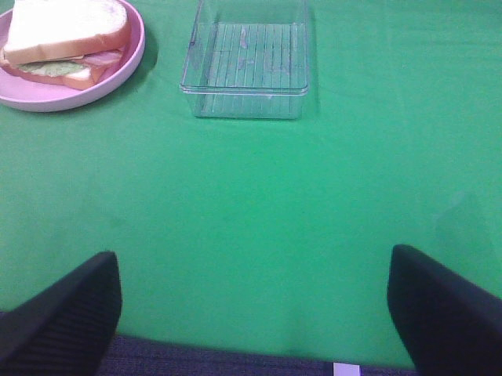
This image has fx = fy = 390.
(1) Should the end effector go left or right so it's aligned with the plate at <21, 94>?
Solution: Left.
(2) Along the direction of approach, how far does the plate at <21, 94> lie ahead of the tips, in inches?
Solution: 14.1 inches.
